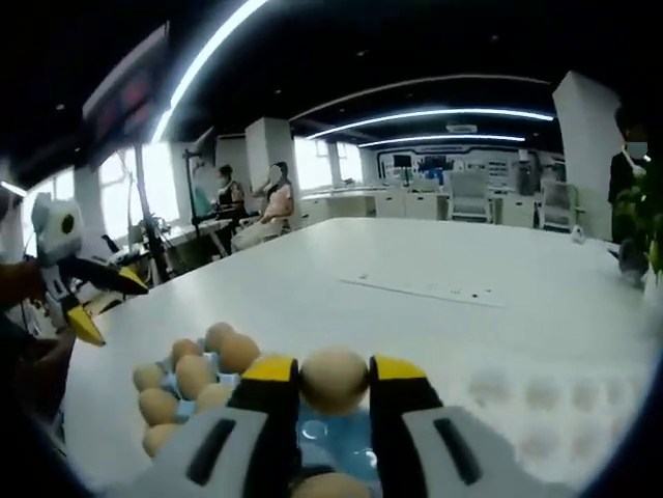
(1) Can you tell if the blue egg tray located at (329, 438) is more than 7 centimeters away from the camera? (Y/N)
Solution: Y
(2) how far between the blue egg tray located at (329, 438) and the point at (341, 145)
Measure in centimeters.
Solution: 654.0 centimeters
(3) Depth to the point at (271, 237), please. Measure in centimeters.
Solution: 213.0 centimeters
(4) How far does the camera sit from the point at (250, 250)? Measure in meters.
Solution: 0.702 meters
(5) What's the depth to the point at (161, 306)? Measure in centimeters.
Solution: 35.9 centimeters
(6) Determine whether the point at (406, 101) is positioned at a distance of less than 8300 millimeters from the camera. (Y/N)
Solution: Y
